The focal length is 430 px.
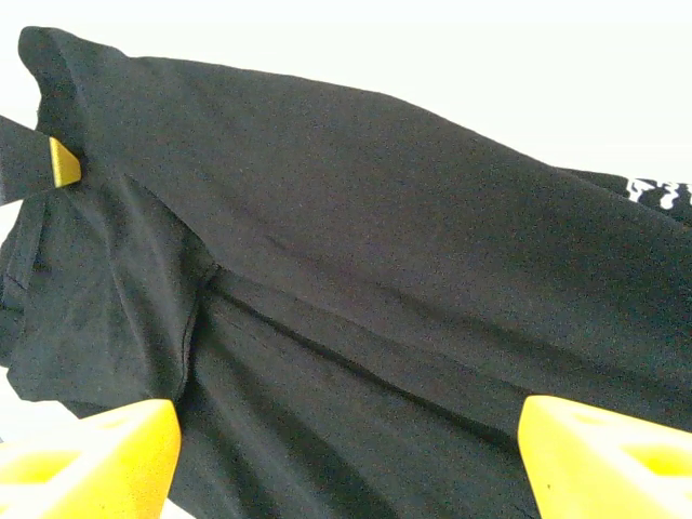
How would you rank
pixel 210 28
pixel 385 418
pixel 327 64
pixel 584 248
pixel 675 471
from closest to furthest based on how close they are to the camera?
pixel 675 471 → pixel 584 248 → pixel 385 418 → pixel 327 64 → pixel 210 28

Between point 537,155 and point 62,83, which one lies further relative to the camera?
point 62,83

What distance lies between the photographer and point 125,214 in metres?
0.28

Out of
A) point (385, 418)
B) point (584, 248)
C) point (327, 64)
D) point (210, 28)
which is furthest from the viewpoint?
point (210, 28)

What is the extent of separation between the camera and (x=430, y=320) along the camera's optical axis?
18.2 cm

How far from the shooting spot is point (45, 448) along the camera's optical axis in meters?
0.07

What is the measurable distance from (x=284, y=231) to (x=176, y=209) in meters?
0.08

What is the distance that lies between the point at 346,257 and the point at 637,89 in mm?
130

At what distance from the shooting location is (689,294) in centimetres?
14.1

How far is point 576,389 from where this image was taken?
0.504ft

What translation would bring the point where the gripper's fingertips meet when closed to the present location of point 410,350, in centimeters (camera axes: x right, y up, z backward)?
(2.9, -0.5, -9.6)

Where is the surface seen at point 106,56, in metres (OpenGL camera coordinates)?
(-0.168, 0.146, -0.301)

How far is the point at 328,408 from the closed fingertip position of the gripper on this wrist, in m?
0.12

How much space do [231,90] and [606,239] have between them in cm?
20.3

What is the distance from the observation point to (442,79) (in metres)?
0.19

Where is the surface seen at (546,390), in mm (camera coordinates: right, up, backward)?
(77, -49, -158)

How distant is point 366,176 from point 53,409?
12.30 inches

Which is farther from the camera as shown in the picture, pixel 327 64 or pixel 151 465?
pixel 327 64

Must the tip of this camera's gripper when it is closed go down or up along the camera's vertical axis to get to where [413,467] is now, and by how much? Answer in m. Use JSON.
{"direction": "down", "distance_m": 0.054}

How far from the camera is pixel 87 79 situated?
0.987ft

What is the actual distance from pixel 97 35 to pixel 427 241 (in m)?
0.35

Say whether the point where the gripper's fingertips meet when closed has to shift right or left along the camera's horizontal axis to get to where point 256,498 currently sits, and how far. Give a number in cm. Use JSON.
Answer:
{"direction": "left", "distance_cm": 4.4}

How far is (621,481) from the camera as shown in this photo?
61 millimetres

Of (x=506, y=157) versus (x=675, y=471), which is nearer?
(x=675, y=471)

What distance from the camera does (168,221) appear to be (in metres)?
0.26

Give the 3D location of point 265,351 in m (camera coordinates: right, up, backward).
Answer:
(-0.040, -0.048, -0.225)

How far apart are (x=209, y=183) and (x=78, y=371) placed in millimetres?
171
